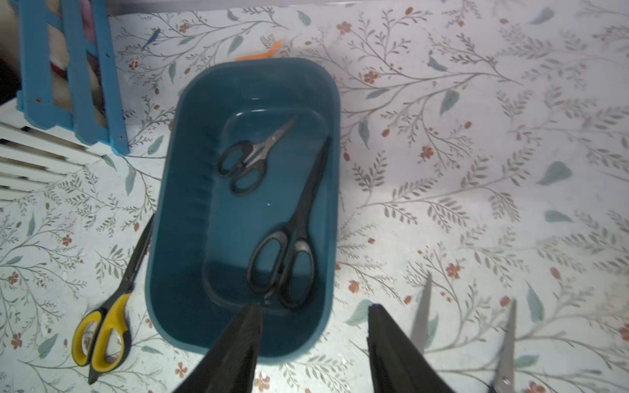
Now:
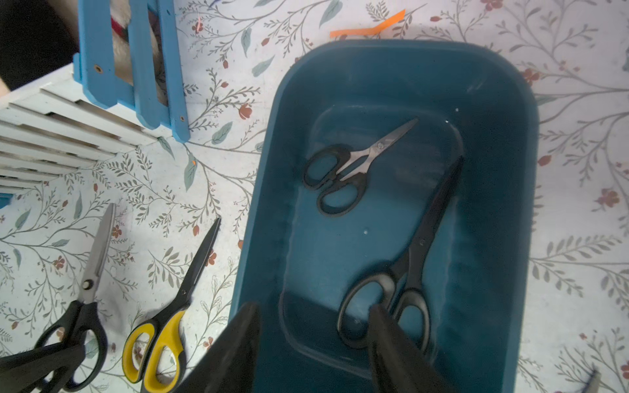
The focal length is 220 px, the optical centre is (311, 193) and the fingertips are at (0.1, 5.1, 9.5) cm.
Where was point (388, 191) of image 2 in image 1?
[283, 170]
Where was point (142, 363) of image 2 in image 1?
[90, 347]
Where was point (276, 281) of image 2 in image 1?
[198, 254]
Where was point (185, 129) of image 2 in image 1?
[124, 146]
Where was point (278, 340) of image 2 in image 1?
[203, 301]
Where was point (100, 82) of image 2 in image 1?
[40, 110]
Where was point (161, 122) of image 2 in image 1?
[99, 140]
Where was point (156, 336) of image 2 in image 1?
[102, 321]
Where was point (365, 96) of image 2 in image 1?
[261, 102]
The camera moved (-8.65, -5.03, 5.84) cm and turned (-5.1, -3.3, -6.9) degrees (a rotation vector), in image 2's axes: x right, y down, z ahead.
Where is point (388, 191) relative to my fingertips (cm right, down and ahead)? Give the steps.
Same point in image 1: (283, 170)
Lens distortion: small
Without the rotation = (283, 170) rotated by (5.1, 3.3, 6.9) degrees = (300, 148)
Disparity in x = 300 - 388 = -88 px
Pixels from centre = 300 - 311 = -11 px
Depth = (focal length · move right - pixels from centre · move ahead) / disparity = (220 · (-8.65) - (-11) · 5.84) / (-88) = (-1903 - (-64.24)) / (-88) = -1838.76 / (-88) = 20.9 cm
Right of the camera = (x - centre x) · depth / focal length = (388 - 311) · 20.9 / 220 = 7.3 cm
Down from the camera = (y - centre y) · depth / focal length = (191 - 193) · 20.9 / 220 = -0.2 cm
Offset = (right, down, depth) - fingertips = (7.3, -0.2, 20.9) - (0.1, 5.1, 9.5) = (7.2, -5.3, 11.4) cm
If I closed now, would that point be between the fingertips? no
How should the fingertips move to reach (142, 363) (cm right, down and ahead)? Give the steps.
Same point in image 1: (90, 347)
Lens distortion: small
Without the rotation = (90, 347) rotated by (5.1, 3.3, 6.9) degrees = (110, 289)
Disparity in y = 289 - 363 = -74 px
Pixels from centre = 289 - 193 = 96 px
Depth = (focal length · move down - pixels from centre · move ahead) / disparity = (220 · (-5.03) - 96 · 5.84) / (-74) = (-1106.6 - 560.64) / (-74) = -1667.24 / (-74) = 22.5 cm
Right of the camera ≈ -17.3 cm
Down from the camera ≈ 16.3 cm
Offset = (right, down, depth) - fingertips = (-17.3, 16.3, 22.5) - (0.1, 5.1, 9.5) = (-17.4, 11.2, 13.0) cm
If I closed now, would that point be between the fingertips? no
